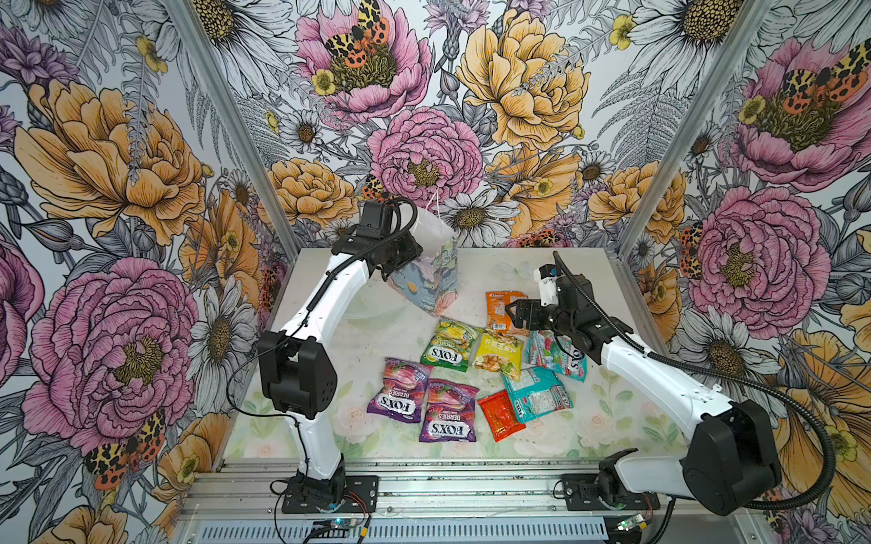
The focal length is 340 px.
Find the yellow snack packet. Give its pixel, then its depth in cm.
(498, 352), 94.3 cm
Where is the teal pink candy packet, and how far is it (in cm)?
(545, 348), 94.4 cm
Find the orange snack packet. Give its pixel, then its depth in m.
(498, 320), 1.013 m
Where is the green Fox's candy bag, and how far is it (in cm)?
(450, 347), 95.6 cm
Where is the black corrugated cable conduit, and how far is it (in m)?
(572, 278), 0.581 m
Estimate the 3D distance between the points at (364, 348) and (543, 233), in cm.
72.9
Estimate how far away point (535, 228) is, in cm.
121.3
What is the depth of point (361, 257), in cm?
60.3
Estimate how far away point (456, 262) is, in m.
0.98
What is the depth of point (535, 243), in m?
1.27
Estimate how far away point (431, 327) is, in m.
1.03
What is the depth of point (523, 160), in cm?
101.3
